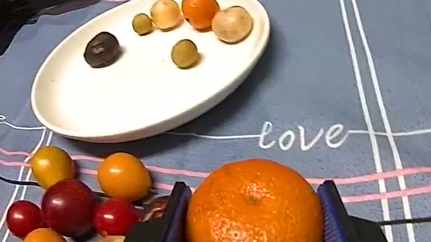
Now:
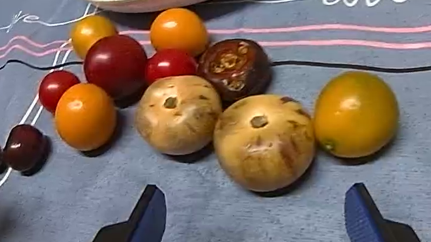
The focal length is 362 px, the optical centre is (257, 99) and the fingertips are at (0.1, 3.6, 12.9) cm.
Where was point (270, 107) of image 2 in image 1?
out of view
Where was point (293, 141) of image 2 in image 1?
out of view
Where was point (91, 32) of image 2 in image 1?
[47, 164]
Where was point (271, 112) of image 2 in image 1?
out of view
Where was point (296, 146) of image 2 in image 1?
out of view
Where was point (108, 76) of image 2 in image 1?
[62, 221]
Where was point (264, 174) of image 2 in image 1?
out of view
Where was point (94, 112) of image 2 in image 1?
out of view
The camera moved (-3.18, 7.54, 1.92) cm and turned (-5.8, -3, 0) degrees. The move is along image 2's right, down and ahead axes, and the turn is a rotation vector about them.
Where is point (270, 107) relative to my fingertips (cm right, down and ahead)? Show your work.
Match in image 1: out of view, so can't triangulate
Depth ≈ 15.8 cm
Right of the camera = (x - centre x) × depth / focal length = (270 - 257) × 15.8 / 362 = 0.6 cm
Down from the camera = (y - centre y) × depth / focal length = (107 - 99) × 15.8 / 362 = 0.3 cm
From the fingertips = (right, down, depth) - fingertips = (0.6, 0.3, 15.8) - (0.1, 3.6, 12.9) = (0.5, -3.3, 2.9) cm
If I closed now, would that point be between the fingertips? no
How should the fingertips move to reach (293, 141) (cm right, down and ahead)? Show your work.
Match in image 1: out of view, so can't triangulate
Depth ≈ 14.7 cm
Right of the camera = (x - centre x) × depth / focal length = (293 - 257) × 14.7 / 362 = 1.5 cm
Down from the camera = (y - centre y) × depth / focal length = (141 - 99) × 14.7 / 362 = 1.7 cm
From the fingertips = (right, down, depth) - fingertips = (1.5, 1.7, 14.7) - (0.1, 3.6, 12.9) = (1.4, -1.9, 1.8) cm
If I closed now, would that point be between the fingertips? no
